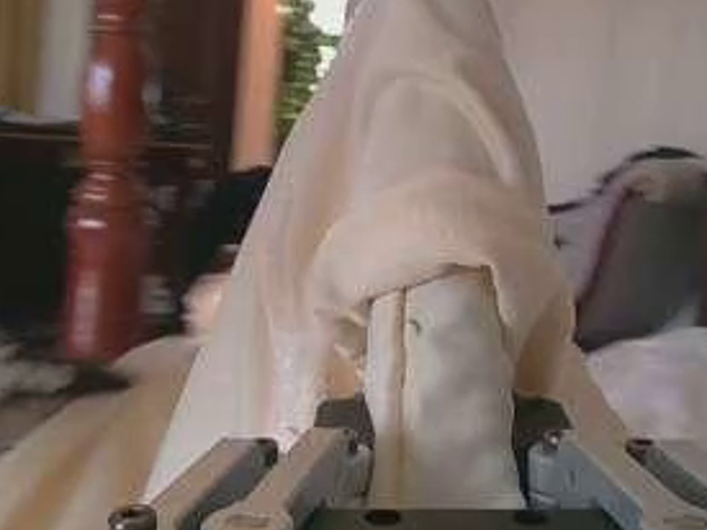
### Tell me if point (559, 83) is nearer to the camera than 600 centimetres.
Yes

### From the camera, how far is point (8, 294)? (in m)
3.444 metres

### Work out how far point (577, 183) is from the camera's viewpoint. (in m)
4.113 metres

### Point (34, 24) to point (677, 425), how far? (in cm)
511.5 centimetres

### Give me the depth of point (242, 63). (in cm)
581.4 centimetres

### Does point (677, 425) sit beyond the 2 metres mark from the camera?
No

